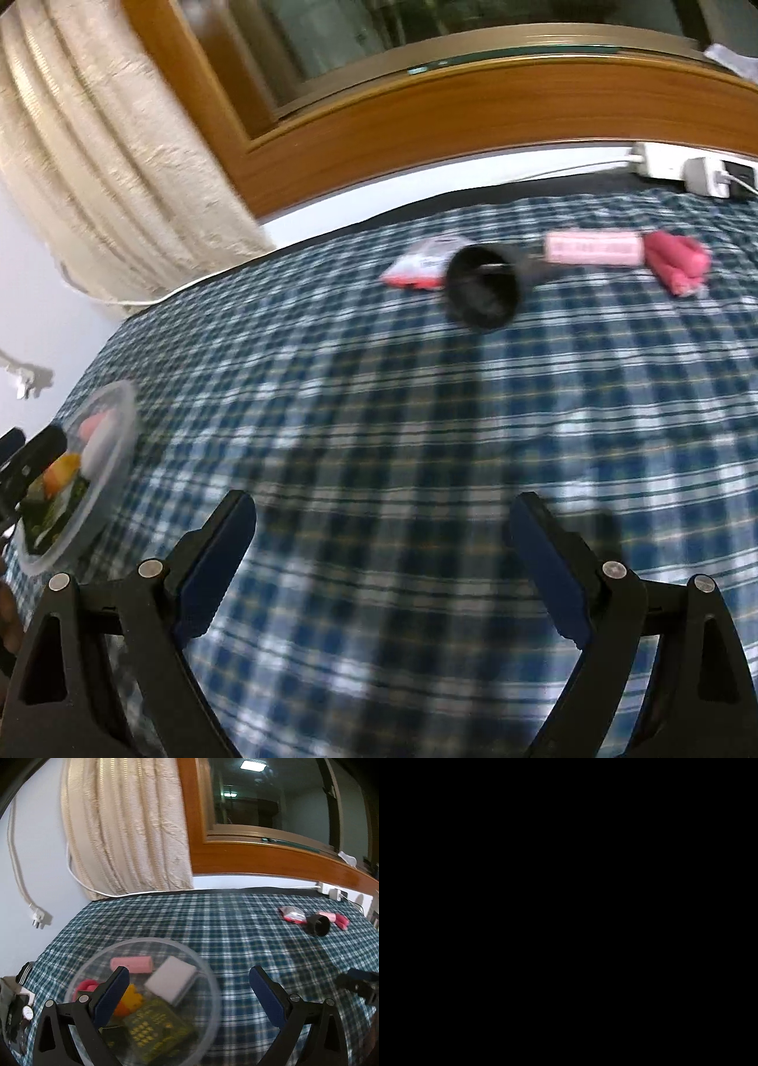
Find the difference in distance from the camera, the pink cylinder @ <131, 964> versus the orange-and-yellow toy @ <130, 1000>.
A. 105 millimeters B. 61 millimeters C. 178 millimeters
B.
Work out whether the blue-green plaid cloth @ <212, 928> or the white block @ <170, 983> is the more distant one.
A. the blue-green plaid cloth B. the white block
A.
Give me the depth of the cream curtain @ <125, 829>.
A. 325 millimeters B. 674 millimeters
A.
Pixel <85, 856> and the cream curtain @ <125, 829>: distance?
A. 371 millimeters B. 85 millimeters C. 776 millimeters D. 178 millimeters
D.
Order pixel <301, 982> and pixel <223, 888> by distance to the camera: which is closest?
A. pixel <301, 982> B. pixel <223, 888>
A.
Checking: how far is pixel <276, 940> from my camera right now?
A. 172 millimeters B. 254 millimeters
B.
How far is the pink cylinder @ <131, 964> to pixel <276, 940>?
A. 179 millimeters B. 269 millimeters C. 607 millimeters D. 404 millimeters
B.
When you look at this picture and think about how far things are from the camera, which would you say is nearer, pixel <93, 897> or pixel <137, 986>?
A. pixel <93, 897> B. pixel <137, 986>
B.
